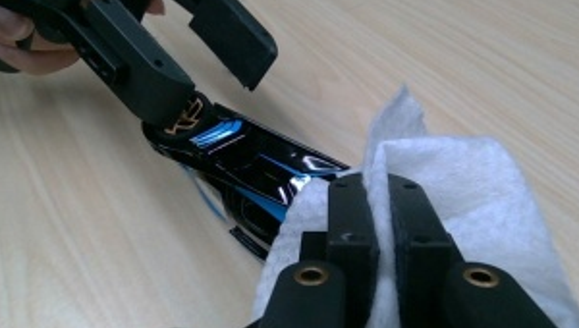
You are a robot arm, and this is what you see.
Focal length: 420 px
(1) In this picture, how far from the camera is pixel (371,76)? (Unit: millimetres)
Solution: 273 mm
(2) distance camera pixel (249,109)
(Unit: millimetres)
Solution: 255 mm
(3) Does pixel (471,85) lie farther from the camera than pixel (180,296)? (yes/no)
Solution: yes
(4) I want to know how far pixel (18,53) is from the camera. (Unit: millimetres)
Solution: 213 mm
